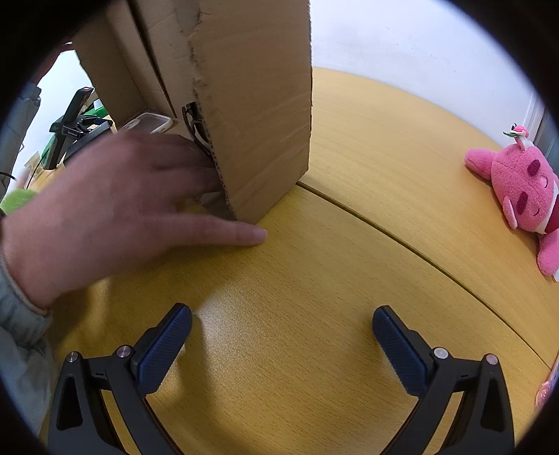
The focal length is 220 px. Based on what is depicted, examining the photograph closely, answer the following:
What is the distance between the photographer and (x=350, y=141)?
0.228 metres

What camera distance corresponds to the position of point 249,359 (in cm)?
9.9

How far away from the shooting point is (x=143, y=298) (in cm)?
11.7

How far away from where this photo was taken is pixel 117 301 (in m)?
0.114

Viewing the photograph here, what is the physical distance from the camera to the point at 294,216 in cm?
15.8

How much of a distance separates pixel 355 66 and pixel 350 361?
956mm

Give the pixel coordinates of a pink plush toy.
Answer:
[521,196]

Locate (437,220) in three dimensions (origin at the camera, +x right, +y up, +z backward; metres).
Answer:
(0.143, 0.018, -0.155)

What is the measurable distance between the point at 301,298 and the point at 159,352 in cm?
8.1

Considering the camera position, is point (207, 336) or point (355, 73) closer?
point (207, 336)

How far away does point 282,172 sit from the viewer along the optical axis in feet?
0.467

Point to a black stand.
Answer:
(70, 126)

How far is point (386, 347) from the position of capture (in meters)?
0.082

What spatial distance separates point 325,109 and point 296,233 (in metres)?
0.257

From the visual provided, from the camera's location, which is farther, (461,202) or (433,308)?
(461,202)

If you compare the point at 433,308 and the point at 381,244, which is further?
the point at 381,244

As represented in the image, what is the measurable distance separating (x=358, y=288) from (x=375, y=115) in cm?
32.2

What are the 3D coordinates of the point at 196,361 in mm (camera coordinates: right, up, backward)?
(-46, -66, -97)

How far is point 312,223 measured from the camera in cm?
15.4
